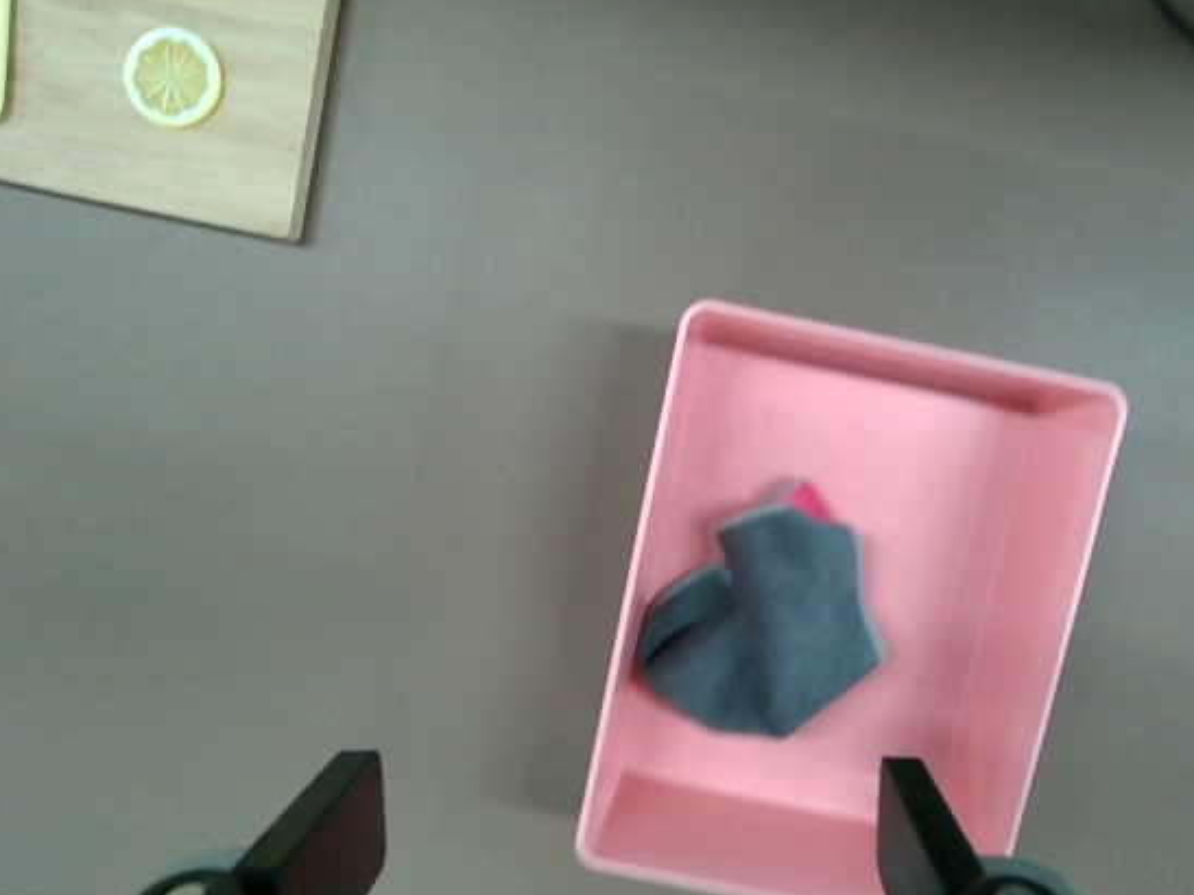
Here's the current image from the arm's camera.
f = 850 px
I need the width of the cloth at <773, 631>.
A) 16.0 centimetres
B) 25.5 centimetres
A)
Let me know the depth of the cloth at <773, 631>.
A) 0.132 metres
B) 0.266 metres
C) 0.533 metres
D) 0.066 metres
C)
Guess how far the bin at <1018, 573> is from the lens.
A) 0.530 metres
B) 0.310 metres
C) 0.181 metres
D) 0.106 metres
A)
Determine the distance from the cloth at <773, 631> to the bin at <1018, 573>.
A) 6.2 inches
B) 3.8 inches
A)
